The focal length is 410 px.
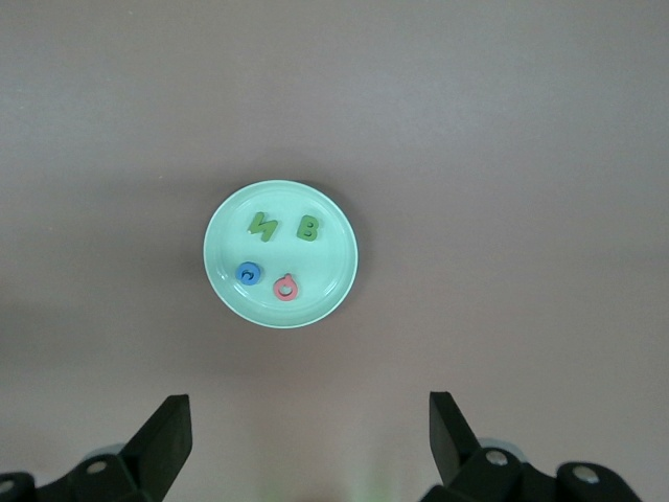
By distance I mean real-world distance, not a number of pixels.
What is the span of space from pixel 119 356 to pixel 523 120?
2.103 feet

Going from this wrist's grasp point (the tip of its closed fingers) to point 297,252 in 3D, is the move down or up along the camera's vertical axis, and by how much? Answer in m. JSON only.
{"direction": "up", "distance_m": 0.060}

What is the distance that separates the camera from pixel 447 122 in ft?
1.624

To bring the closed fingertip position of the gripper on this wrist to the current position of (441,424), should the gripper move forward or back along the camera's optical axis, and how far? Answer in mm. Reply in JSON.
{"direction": "back", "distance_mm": 35}

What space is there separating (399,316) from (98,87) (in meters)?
0.486

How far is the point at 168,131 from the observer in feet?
1.660

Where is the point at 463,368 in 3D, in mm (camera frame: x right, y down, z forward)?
(184, 168, 585)

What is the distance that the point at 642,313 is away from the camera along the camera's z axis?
1.821 ft

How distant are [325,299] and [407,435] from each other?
0.260m

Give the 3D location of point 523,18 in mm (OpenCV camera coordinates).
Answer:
(215, -270, 462)

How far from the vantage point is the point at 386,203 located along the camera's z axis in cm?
52.4

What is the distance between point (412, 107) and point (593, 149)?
0.761 feet

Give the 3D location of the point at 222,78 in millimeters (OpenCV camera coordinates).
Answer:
(-139, -211, 488)

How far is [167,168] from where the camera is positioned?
0.519m

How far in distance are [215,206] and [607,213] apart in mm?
510

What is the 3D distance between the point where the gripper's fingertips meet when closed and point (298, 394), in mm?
468

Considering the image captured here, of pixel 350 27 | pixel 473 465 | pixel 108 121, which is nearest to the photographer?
pixel 473 465

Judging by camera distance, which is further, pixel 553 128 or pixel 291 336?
pixel 291 336

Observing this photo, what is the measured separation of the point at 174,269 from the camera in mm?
555

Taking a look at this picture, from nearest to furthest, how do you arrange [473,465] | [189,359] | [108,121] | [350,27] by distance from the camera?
[473,465] < [350,27] < [108,121] < [189,359]

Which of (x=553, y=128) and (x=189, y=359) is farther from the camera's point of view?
(x=189, y=359)

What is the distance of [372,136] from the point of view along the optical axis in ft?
1.647

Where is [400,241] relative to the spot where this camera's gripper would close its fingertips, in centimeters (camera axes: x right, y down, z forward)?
(9.5, -7.5, 37.3)

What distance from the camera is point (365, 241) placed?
1.765ft

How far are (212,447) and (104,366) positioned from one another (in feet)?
0.680

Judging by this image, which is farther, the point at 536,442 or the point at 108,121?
the point at 536,442

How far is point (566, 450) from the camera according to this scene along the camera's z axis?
0.619 m
